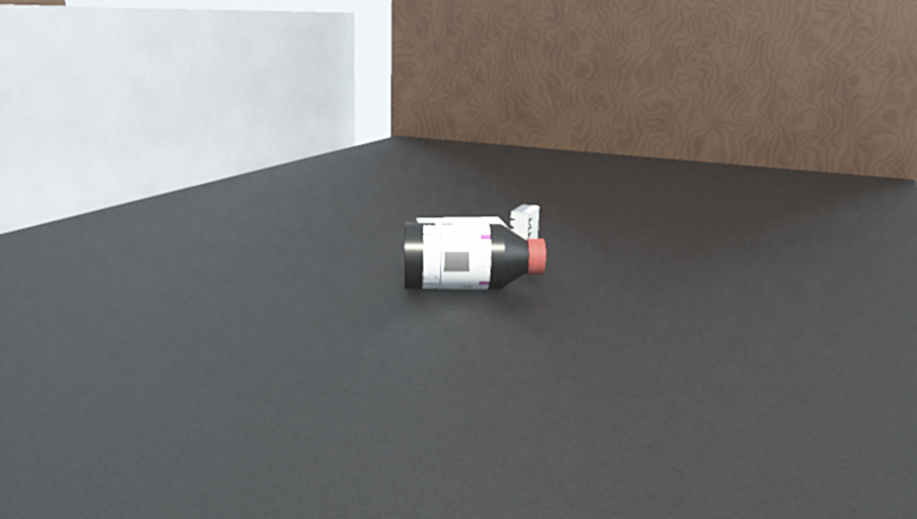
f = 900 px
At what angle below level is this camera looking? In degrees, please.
15 deg.
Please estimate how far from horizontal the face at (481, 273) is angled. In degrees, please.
75 deg.
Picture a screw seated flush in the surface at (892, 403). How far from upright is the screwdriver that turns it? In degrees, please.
0 deg.
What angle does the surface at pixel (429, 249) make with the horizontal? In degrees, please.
64 deg.
